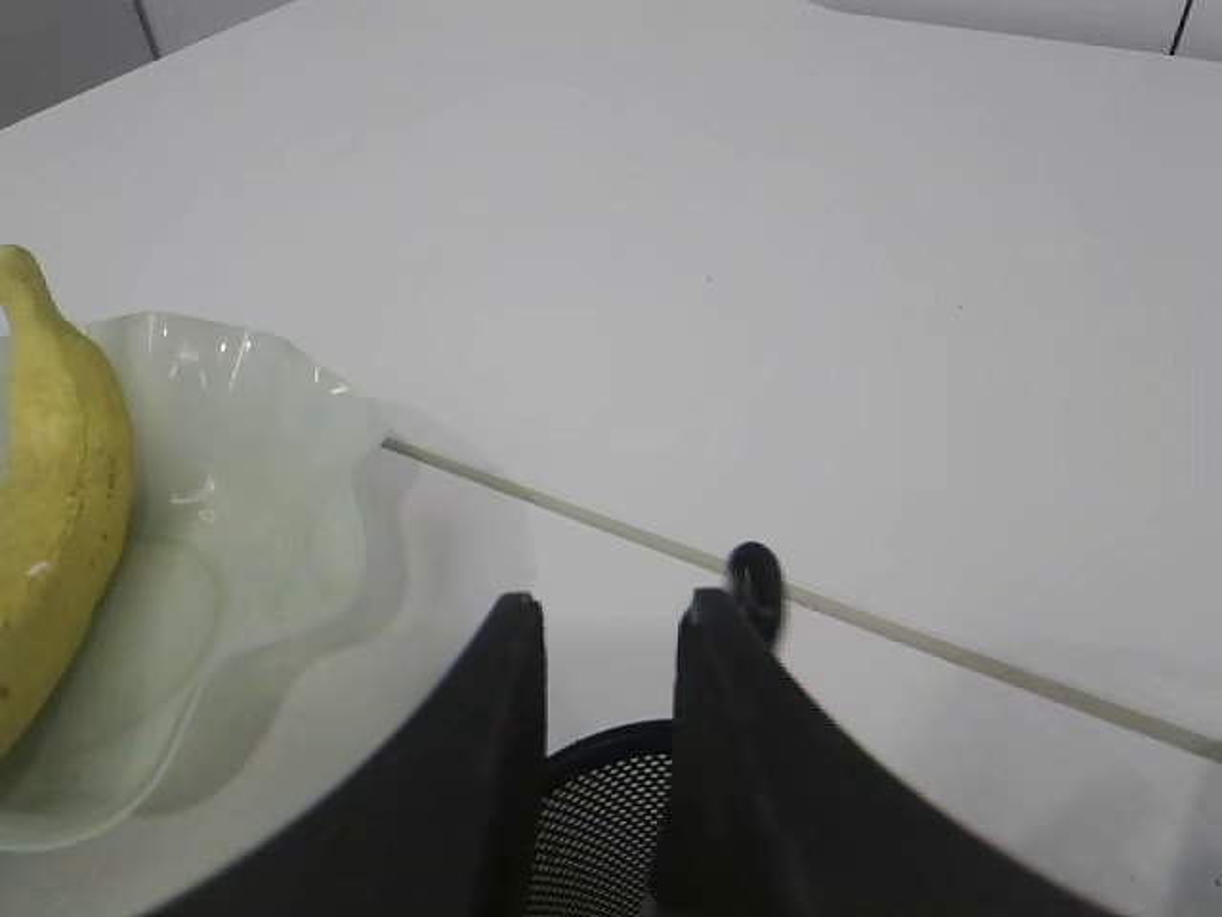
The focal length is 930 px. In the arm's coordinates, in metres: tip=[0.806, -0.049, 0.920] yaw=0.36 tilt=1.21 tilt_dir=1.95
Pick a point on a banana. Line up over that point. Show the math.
Banana: at (65, 495)
Spot straight below the gripper: (613, 851)
Gap right in the picture ≈ -0.180 m
Gap up in the picture ≈ 0.140 m
Picture right, in the arm's axes = (cos(yaw), sin(yaw)) = (cos(0.36), sin(0.36)) = (0.936, 0.352)
Picture up, in the arm's axes = (-sin(yaw), cos(yaw)) = (-0.352, 0.936)
Move = gap right × picture right + gap up × picture up = -0.180 × (0.936, 0.352) + 0.140 × (-0.352, 0.936) = (-0.218, 0.068) m
Target = tip + move = (0.806, -0.049) + (-0.218, 0.068) = (0.588, 0.019) m
Distance to move = √((-0.218)² + 0.068²) = 0.228 m
Lined up already (within 0.02 m)? 0.228 ≥ 0.02, so no
